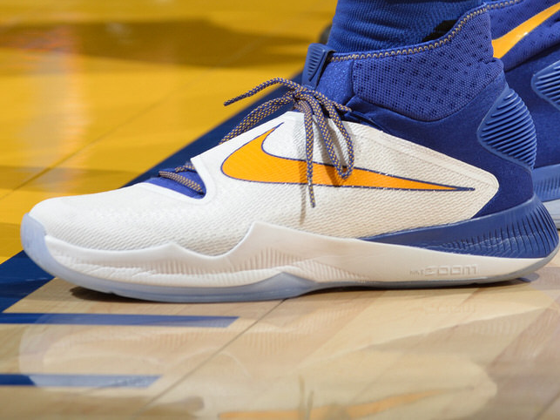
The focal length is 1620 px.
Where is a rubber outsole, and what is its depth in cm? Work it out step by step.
Position in the image: (279, 273)
Opposite edges: (26, 251), (544, 264)
Size in pixels = √((544 − 26)² + (264 − 251)²) = 518 px
Physical size ≈ 31.1 cm
Depth = focal length × physical size ÷ size in pixels = 1620 × 31.1 ÷ 518 = 97.3 cm
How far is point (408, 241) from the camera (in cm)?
98.8
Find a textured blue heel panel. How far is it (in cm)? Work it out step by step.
Position in the image: (489, 234)
Opposite edges: (367, 240), (555, 229)
Size in pixels = √((555 − 367)² + (240 − 229)²) = 188 px
Physical size ≈ 11.6 cm
Depth = focal length × physical size ÷ size in pixels = 1620 × 11.6 ÷ 188 = 100.0 cm
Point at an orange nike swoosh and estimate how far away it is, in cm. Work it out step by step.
Position in the image: (297, 174)
Opposite edges: (226, 160), (473, 188)
Size in pixels = √((473 − 226)² + (188 − 160)²) = 249 px
Physical size ≈ 15.0 cm
Depth = focal length × physical size ÷ size in pixels = 1620 × 15.0 ÷ 249 = 97.6 cm
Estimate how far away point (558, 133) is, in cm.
111.3
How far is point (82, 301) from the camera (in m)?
0.971
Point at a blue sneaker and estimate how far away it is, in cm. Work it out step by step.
Position in the image: (340, 205)
Opposite edges: (30, 257), (531, 139)
Size in pixels = √((531 − 30)² + (257 − 139)²) = 515 px
Physical size ≈ 31.0 cm
Depth = focal length × physical size ÷ size in pixels = 1620 × 31.0 ÷ 515 = 97.5 cm
